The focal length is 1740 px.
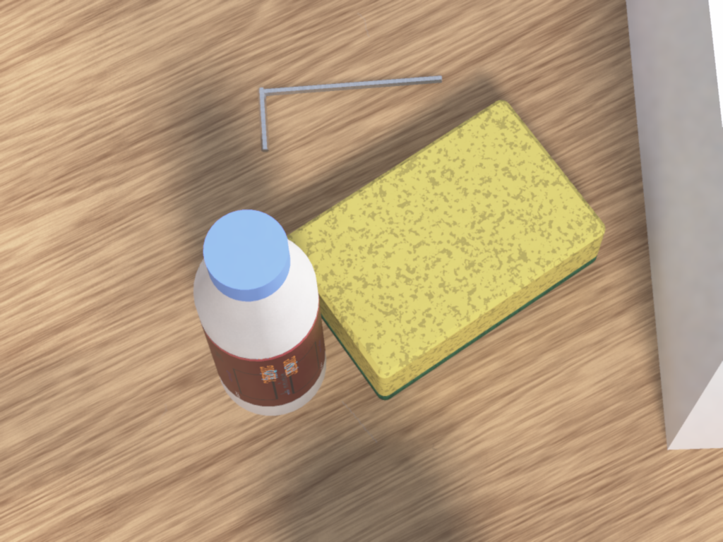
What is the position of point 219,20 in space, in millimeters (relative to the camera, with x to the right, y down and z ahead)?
(-65, -115, 798)

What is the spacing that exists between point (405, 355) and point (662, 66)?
0.157 meters

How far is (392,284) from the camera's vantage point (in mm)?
714

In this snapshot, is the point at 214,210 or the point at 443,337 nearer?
the point at 443,337

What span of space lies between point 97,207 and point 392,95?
5.55 inches

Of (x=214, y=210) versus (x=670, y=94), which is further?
(x=214, y=210)

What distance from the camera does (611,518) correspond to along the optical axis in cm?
71.7

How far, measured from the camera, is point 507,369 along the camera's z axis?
74.0 centimetres

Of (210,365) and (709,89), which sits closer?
(709,89)

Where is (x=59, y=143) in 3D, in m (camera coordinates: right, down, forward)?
(-0.135, -0.057, 0.778)

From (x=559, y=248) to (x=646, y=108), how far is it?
0.263 ft

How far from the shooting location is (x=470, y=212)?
72.4 cm

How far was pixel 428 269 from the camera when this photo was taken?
0.716m

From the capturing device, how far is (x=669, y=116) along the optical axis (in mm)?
693

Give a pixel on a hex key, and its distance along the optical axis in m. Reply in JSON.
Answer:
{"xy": [327, 88], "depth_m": 0.782}

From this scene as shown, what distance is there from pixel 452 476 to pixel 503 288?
82 mm

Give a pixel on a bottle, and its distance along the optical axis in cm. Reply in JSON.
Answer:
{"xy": [260, 314], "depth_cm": 62.8}

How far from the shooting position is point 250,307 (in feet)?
2.047

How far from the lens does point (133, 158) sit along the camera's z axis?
0.775 m
